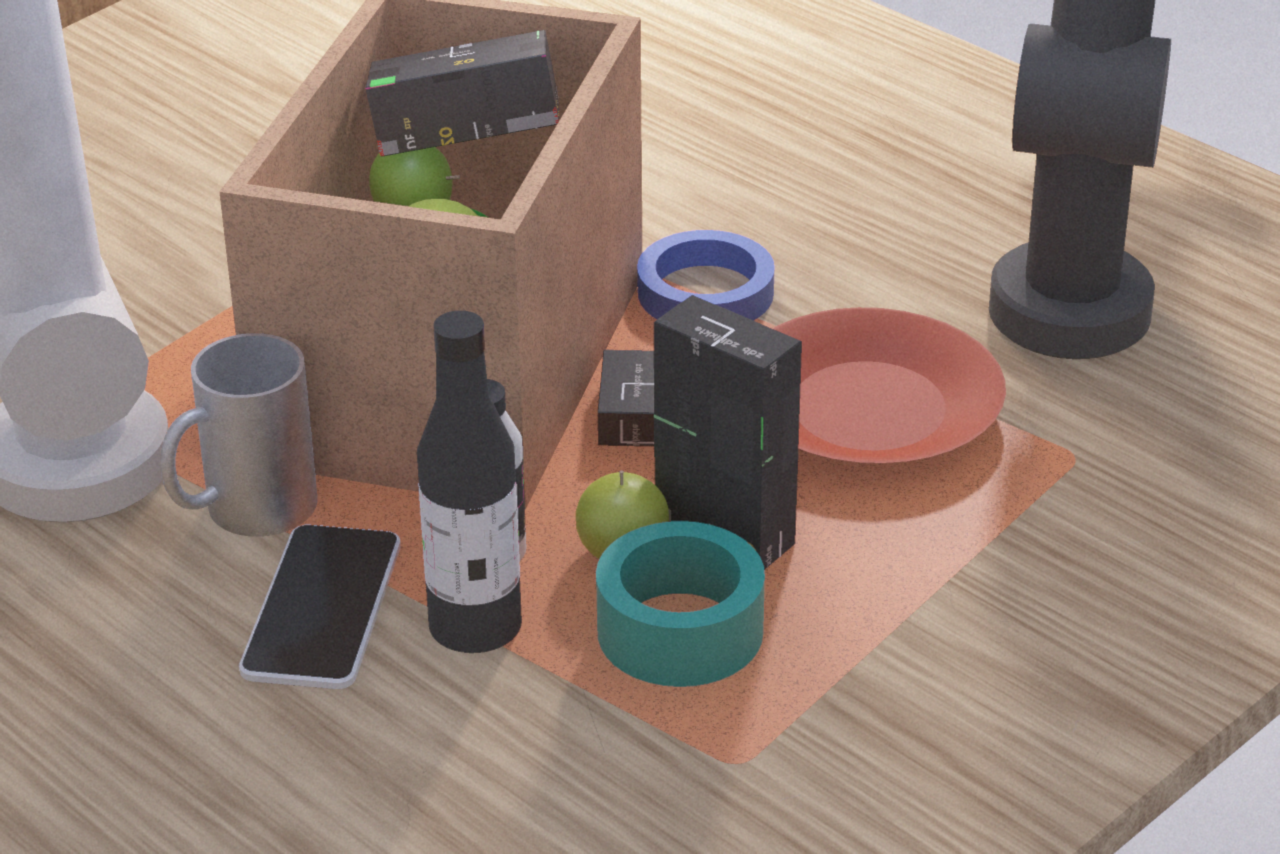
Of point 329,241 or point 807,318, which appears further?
point 807,318

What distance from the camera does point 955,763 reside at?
165.8 centimetres

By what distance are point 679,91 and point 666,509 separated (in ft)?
2.059

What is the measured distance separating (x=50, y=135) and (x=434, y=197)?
1.029ft

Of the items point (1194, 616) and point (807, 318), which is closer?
point (1194, 616)

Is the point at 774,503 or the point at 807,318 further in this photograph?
the point at 807,318

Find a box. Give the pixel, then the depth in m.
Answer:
(462, 93), 1.900 m

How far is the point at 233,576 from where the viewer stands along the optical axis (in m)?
1.807

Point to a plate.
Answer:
[891,385]

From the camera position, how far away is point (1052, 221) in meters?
1.968

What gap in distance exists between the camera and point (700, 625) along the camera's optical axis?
1.689 meters

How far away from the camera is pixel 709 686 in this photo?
171.6 centimetres

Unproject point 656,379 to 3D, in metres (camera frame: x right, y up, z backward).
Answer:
(0.011, 0.031, -1.776)

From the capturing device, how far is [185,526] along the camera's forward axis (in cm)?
185.1

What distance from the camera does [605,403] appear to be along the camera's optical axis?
6.268ft

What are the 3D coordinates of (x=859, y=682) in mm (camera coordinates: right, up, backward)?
(137, -160, -1718)

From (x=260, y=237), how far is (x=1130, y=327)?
25.17 inches

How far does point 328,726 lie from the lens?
5.541ft

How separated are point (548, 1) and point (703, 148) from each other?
0.962 ft
